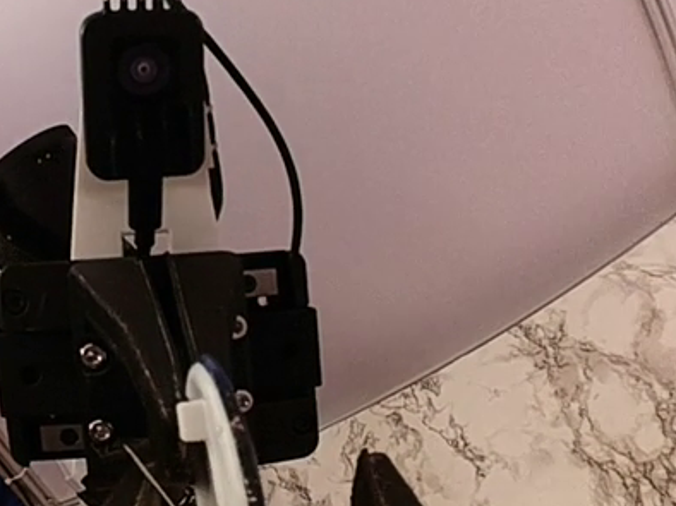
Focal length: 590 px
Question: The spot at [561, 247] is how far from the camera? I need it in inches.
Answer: Approximately 28.7 in.

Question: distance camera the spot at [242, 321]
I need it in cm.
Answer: Approximately 16.0 cm.

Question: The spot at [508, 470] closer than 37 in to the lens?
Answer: Yes.

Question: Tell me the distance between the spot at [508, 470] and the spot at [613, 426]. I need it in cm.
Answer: Approximately 9.4 cm.

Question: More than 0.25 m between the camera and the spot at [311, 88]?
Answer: Yes.

